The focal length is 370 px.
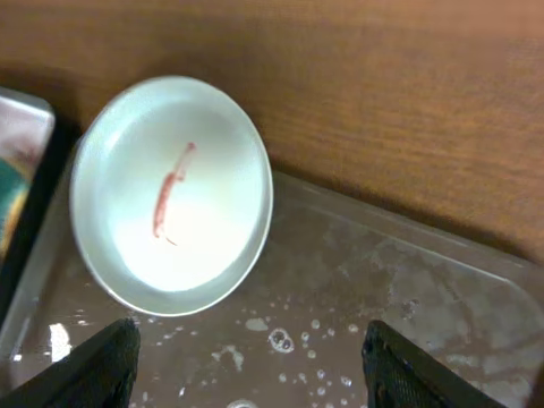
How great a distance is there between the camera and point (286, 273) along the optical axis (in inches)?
10.99

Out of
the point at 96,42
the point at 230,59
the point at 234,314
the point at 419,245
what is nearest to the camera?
the point at 419,245

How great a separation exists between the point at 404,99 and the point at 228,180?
0.14 metres

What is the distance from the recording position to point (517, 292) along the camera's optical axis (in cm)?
24.0

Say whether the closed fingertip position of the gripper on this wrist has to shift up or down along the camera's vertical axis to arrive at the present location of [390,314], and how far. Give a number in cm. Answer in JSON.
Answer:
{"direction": "down", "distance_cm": 4.1}

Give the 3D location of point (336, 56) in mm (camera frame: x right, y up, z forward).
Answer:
(51, 119, 298)

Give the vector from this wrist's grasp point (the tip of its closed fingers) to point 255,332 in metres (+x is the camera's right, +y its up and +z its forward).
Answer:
(-0.006, -0.063, 0.184)

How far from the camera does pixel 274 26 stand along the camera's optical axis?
12.45 inches

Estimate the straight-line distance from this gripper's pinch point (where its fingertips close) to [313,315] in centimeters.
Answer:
18.5

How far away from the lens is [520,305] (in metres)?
0.24

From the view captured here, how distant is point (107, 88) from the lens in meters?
0.35

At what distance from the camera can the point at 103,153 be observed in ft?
1.03

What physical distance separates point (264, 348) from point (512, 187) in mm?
204

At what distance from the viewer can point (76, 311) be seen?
32.4cm

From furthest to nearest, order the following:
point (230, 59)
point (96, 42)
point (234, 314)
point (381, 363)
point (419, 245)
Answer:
point (96, 42)
point (230, 59)
point (234, 314)
point (419, 245)
point (381, 363)

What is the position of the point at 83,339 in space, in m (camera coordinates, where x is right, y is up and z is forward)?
(-0.169, -0.122, 0.319)

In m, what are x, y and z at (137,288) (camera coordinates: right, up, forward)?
(-0.113, -0.071, 0.302)

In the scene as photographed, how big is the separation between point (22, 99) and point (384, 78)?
13.71 inches

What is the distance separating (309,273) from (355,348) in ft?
0.20

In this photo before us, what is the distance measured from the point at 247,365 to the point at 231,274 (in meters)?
0.07

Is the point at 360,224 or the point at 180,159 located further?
the point at 180,159

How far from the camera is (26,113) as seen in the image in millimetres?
366

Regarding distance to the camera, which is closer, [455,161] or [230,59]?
[455,161]

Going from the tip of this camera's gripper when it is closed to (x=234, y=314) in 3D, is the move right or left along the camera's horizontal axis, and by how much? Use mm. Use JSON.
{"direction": "left", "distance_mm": 23}

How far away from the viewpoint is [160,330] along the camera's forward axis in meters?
0.30

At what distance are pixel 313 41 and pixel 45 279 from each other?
12.88 inches

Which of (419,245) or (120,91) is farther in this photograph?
(120,91)
